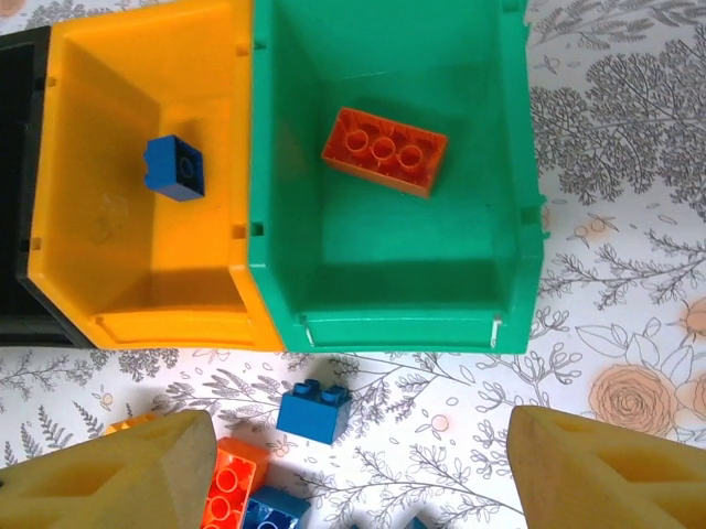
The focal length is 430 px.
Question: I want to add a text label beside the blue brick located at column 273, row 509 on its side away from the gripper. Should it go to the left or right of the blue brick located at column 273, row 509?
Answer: left

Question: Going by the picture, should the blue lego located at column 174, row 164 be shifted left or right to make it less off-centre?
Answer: right

